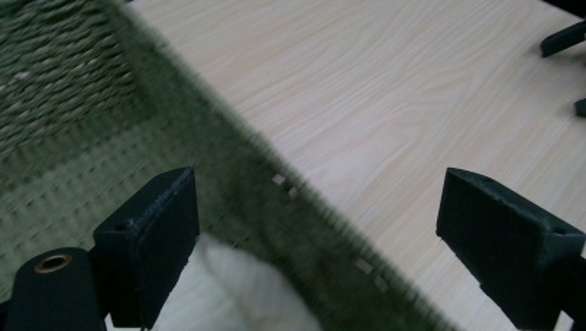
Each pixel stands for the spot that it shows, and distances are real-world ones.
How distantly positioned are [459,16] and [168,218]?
460 millimetres

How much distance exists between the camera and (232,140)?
16.3 cm

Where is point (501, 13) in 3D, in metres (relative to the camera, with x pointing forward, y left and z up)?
(0.411, -0.274, 0.200)

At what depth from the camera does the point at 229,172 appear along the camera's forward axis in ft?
0.653

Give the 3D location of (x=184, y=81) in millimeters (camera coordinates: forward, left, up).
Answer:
(171, 59, 46)

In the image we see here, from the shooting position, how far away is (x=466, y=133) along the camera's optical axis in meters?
0.303

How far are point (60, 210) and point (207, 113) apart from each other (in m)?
0.172

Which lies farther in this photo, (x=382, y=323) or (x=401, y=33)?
(x=401, y=33)

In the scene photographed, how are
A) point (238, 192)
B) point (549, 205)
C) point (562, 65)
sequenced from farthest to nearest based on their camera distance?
point (562, 65)
point (549, 205)
point (238, 192)

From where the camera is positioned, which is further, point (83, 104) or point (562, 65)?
point (562, 65)

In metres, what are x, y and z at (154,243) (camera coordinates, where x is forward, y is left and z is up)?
(0.070, 0.031, -0.018)

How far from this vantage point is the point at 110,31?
10.00 inches

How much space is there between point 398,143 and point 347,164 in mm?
55

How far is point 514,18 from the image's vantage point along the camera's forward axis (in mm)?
407

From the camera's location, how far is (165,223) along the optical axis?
2.96 inches

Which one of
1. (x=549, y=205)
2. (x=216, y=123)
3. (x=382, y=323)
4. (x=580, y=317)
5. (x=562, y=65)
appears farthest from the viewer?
(x=562, y=65)

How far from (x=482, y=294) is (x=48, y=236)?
326 millimetres

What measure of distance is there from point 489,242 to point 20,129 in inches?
13.27

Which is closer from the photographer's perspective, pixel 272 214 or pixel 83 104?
pixel 272 214

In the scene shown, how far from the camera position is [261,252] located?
23.2cm

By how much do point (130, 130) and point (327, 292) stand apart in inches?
8.93

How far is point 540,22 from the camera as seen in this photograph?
1.322 ft

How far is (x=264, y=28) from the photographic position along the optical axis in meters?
0.378
